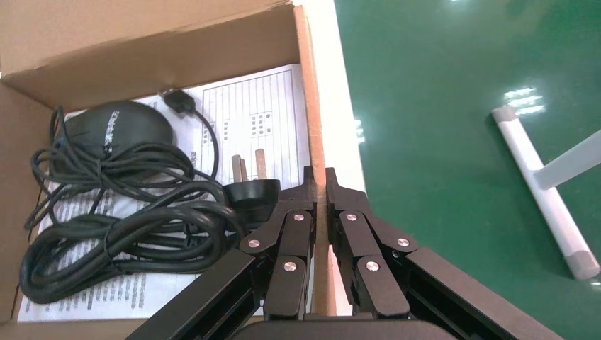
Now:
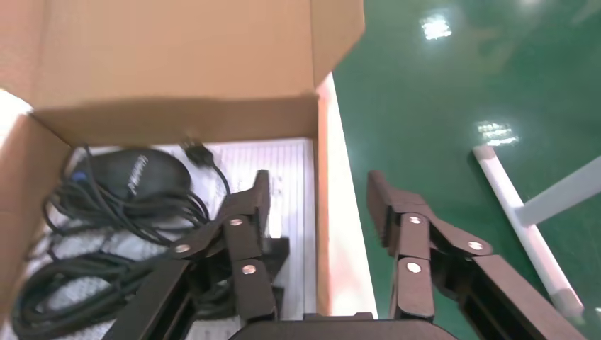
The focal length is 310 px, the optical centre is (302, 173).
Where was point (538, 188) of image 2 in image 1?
[559, 152]
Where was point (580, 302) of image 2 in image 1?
[596, 264]
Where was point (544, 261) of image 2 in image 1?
[562, 223]
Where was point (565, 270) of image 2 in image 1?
[583, 232]
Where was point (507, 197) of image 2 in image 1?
[526, 160]
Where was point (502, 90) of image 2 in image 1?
[528, 47]
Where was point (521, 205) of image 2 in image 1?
[541, 168]
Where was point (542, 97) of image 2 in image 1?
[573, 54]
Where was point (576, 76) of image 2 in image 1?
out of view
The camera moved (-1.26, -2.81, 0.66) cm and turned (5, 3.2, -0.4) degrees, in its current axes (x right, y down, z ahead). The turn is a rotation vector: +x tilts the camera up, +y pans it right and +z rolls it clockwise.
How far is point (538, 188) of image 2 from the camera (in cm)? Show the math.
In image 1: (559, 152)
Lens distortion: small
Without the rotation = (559, 152) rotated by (-5, -3.2, 0.4) degrees = (531, 181)
Parallax in x = 531 - 538 = -7 px, too small to triangulate
Depth by eye ≈ 93.1 cm
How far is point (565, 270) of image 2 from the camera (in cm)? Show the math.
In image 1: (583, 232)
Lens distortion: small
Without the rotation = (583, 232) rotated by (-5, -3.2, 0.4) degrees = (558, 259)
Parallax in y = 259 - 270 = -11 px
Pixels from centre = 259 - 173 = 86 px
Depth = (focal length · move down - pixels from centre · move ahead) / parallax = (310 · (-2.81) - 86 · 0.66) / (-11) = (-871.1 - 56.76) / (-11) = -927.86 / (-11) = 84.4 cm
